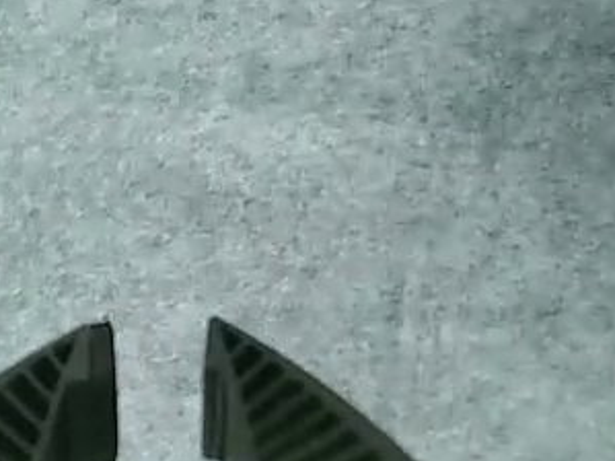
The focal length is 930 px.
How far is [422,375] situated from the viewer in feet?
0.97

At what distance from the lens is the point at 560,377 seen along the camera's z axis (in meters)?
0.29

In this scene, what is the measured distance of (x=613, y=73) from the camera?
292 mm

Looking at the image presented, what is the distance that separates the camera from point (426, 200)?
29.6 centimetres

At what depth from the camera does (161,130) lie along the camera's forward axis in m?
0.30

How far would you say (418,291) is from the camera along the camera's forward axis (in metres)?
0.30

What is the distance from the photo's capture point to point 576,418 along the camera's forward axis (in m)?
0.29

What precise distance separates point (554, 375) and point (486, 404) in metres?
0.02

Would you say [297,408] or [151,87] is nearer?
[297,408]

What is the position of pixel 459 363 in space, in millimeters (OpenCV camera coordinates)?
(45, 40, 294)

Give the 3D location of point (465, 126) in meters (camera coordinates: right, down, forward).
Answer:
(0.048, -0.032, 0.295)

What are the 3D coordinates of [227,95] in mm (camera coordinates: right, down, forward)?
(-26, -44, 303)

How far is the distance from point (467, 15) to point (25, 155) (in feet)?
0.50

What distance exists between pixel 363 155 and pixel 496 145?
4.0 centimetres

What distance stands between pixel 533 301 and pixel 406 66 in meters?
0.08

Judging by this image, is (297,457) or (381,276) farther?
(381,276)

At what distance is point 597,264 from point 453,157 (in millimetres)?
51

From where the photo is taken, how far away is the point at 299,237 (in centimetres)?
30.0

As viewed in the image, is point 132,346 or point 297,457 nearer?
point 297,457

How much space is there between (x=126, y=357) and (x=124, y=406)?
1.6 centimetres

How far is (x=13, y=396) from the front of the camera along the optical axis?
0.366 ft
